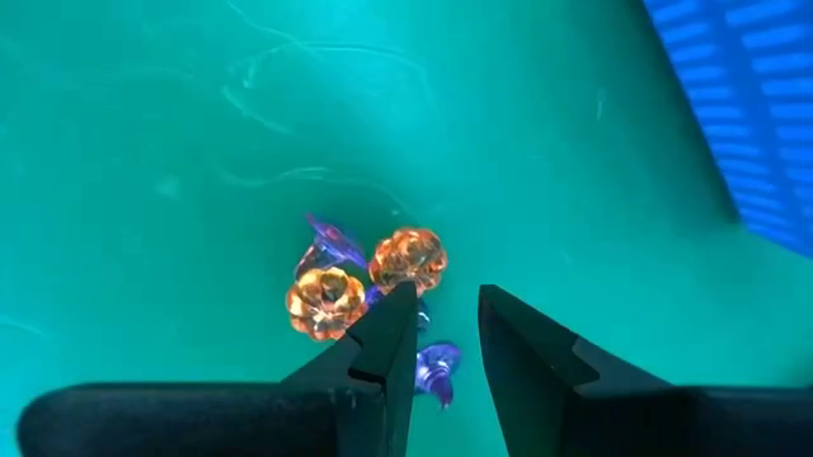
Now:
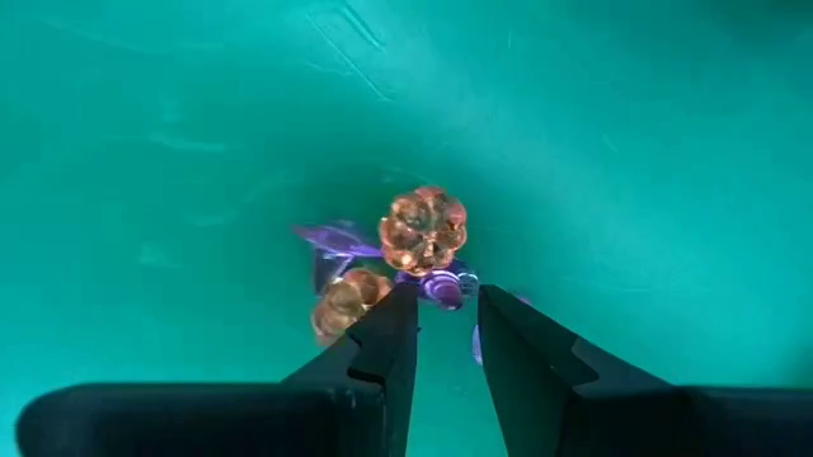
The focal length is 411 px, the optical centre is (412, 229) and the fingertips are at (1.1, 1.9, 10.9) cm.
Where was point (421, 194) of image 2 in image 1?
[419, 233]
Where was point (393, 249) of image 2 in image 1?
[381, 266]
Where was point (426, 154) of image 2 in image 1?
[429, 206]
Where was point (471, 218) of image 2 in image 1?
[450, 266]
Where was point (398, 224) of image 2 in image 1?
[393, 249]
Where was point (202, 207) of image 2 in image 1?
[237, 168]
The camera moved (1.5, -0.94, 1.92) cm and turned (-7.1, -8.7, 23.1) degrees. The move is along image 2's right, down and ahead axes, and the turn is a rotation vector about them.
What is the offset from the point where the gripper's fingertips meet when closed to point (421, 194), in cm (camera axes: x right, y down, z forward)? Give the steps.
Same point in image 1: (419, 233)
Lens distortion: small
Without the rotation = (419, 233) rotated by (7.1, 8.7, -23.1) degrees = (471, 167)
Shift in x = 471 − 421 = 50 px
Pixels from centre = 471 − 412 = 59 px
Depth = (focal length × move right − pixels from centre × move ahead) / shift = (411 × 1.5 − 59 × 1.92) / 50 = (616.5 − 113.28) / 50 = 503.22 / 50 = 10.1 cm
Right of the camera = (x − centre x) × depth / focal length = (421 − 412) × 10.1 / 411 = 0.2 cm
Down from the camera = (y − centre y) × depth / focal length = (194 − 229) × 10.1 / 411 = -0.9 cm
From the fingertips = (right, down, depth) − fingertips = (0.2, -0.9, 10.1) − (1.1, 1.9, 10.9) = (-0.9, -2.8, -0.8) cm
Between the fingers? no
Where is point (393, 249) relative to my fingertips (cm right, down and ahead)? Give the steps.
Same point in image 1: (381, 266)
Lens distortion: small
Without the rotation = (381, 266) rotated by (7.1, 8.7, -23.1) degrees = (449, 213)
Shift in x = 449 − 393 = 56 px
Pixels from centre = 449 − 412 = 37 px
Depth = (focal length × move right − pixels from centre × move ahead) / shift = (411 × 1.5 − 37 × 1.92) / 56 = (616.5 − 71.04) / 56 = 545.46 / 56 = 9.7 cm
Right of the camera = (x − centre x) × depth / focal length = (393 − 412) × 9.7 / 411 = -0.4 cm
Down from the camera = (y − centre y) × depth / focal length = (249 − 229) × 9.7 / 411 = 0.5 cm
From the fingertips = (right, down, depth) − fingertips = (-0.4, 0.5, 9.7) − (1.1, 1.9, 10.9) = (-1.5, -1.4, -1.2) cm
Between the fingers? maybe
